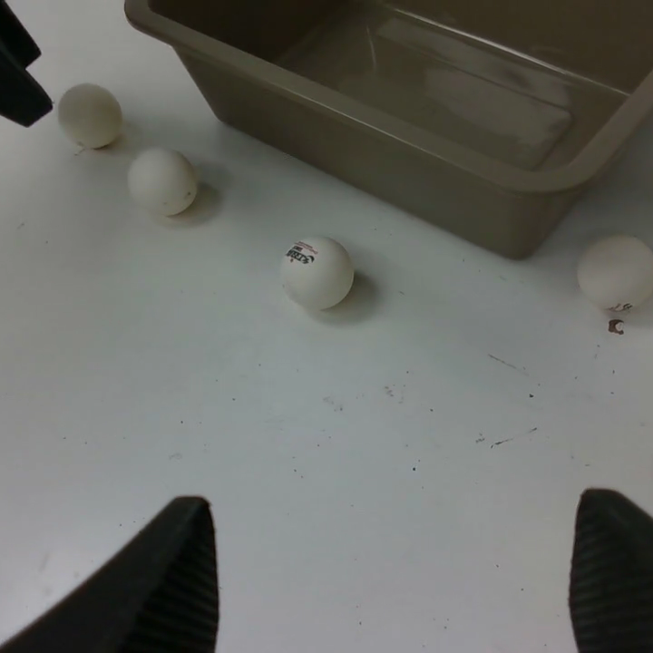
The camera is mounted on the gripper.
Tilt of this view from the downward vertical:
37 deg
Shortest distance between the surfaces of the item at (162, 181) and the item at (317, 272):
9 cm
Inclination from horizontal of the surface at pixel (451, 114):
1 deg
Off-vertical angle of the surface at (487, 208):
15 deg
